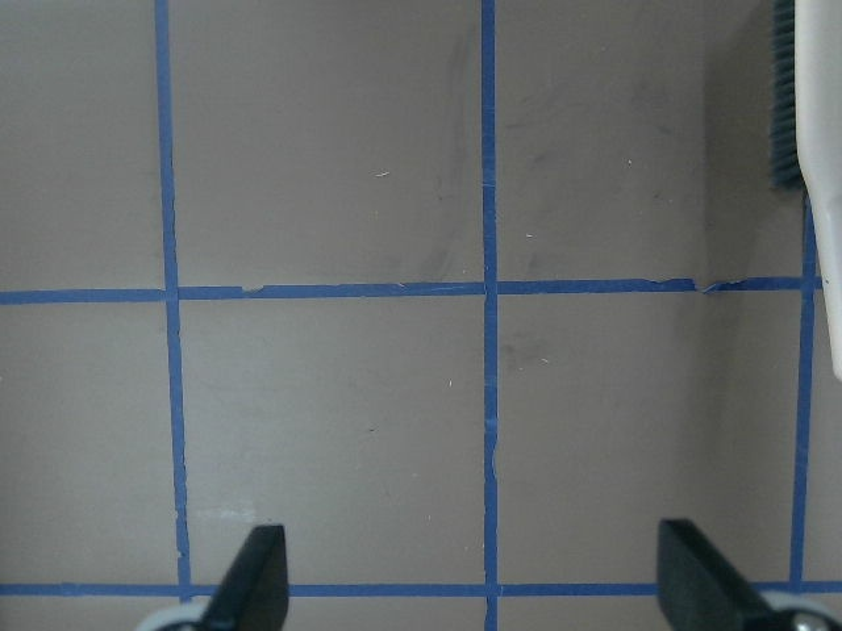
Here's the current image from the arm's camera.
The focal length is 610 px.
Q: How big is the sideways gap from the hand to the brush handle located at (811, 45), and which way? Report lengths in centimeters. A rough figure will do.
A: right 24
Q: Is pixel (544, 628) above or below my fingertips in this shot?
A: below
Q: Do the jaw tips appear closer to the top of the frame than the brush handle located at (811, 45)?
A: no
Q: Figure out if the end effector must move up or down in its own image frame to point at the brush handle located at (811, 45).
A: up
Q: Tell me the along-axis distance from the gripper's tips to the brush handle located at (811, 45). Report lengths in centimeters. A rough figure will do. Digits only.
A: 26
